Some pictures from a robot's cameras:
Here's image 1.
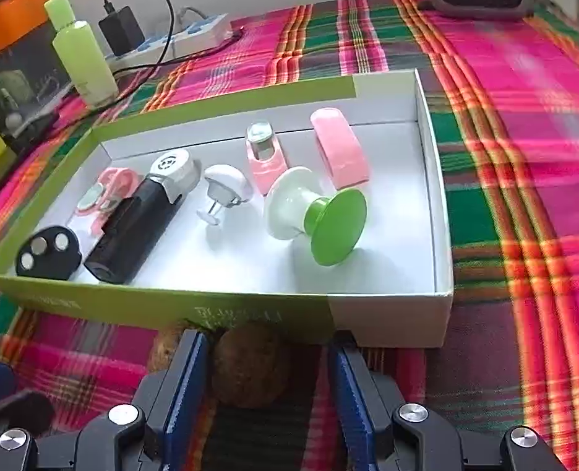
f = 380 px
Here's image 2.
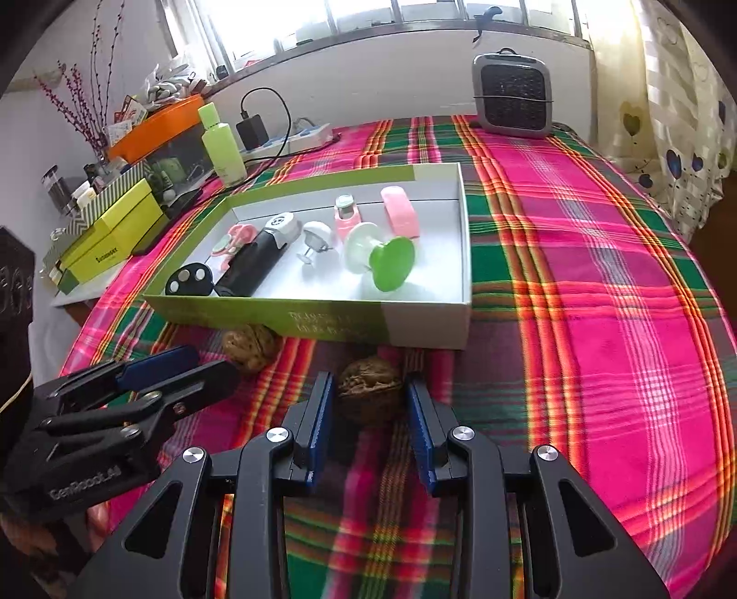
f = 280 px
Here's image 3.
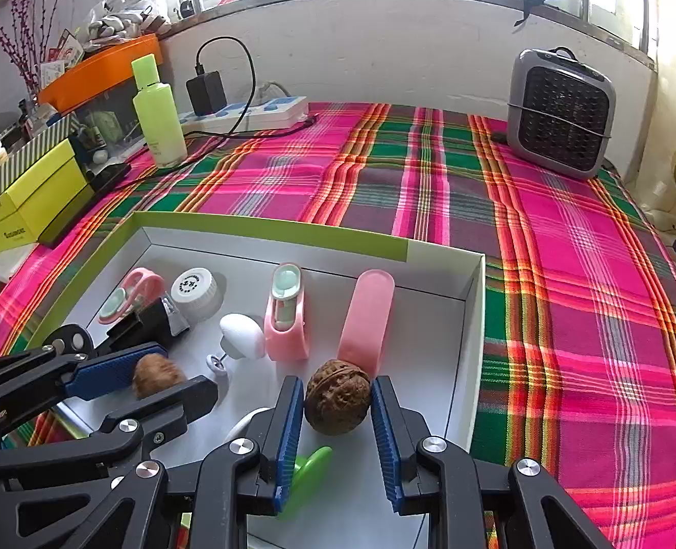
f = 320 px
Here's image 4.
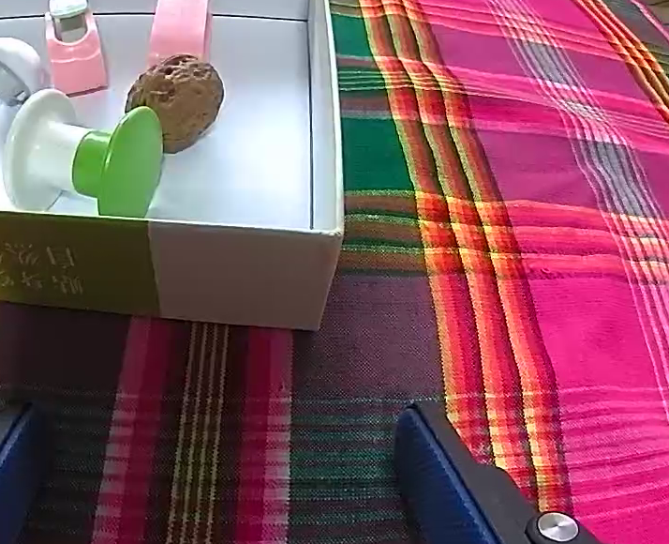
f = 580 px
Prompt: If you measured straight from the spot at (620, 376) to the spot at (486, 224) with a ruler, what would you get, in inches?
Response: roughly 2.3 inches

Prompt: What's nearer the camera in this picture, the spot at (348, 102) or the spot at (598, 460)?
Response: Pretty sure it's the spot at (598, 460).

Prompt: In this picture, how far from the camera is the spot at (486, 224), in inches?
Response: 6.6 inches.

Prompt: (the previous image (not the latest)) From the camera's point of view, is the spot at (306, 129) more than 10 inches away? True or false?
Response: True

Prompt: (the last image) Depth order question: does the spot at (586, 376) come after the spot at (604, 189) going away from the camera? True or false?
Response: False

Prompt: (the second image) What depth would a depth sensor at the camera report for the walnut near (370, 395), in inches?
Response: Roughly 4.2 inches from the viewpoint.

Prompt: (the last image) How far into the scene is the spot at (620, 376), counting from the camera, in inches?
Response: It's roughly 5.6 inches from the lens.

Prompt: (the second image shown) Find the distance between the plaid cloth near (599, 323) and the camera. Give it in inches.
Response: It's 4.8 inches away.

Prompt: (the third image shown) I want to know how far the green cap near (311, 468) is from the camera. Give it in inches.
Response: Approximately 3.4 inches.

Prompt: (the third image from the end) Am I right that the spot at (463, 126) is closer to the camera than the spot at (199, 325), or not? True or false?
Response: False

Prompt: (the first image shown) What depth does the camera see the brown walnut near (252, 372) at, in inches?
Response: 4.6 inches, roughly.

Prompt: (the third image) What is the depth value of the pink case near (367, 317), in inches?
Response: Depth: 5.2 inches.

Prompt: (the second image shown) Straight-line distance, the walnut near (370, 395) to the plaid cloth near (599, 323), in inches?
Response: Estimated: 5.3 inches.

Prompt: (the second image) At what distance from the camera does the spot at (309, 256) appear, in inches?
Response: Roughly 8.3 inches from the viewpoint.

